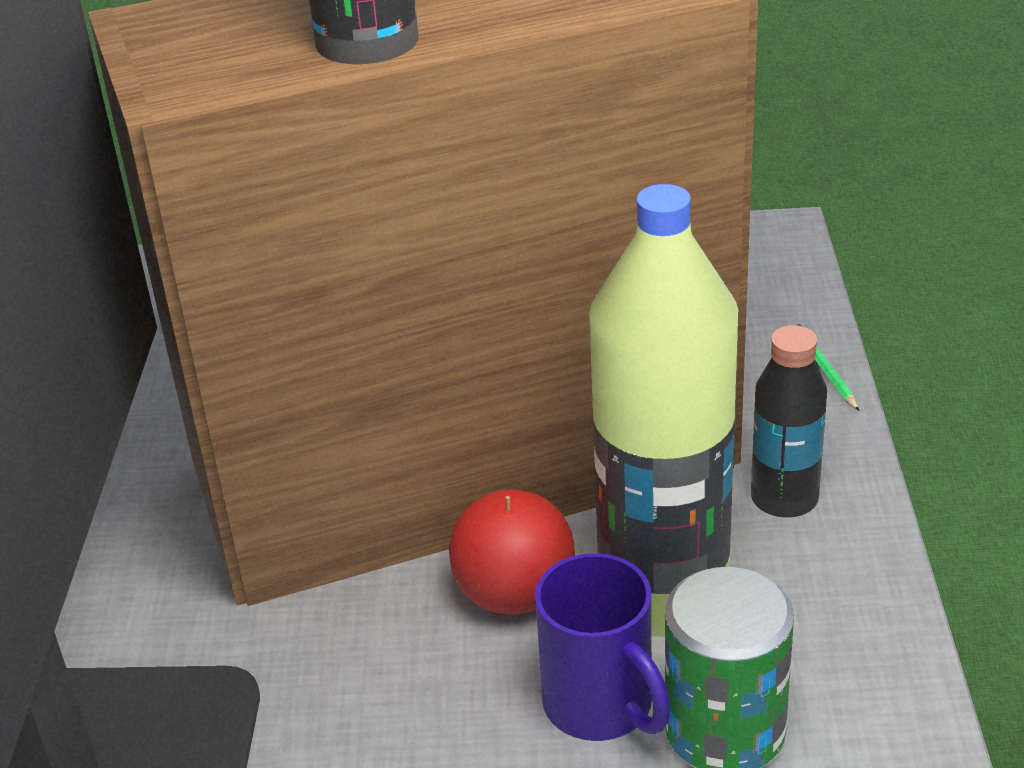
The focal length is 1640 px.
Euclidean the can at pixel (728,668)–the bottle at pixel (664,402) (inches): 6.2
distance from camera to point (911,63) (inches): 127.7
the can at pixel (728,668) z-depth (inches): 36.5
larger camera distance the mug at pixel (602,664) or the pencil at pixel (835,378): pencil
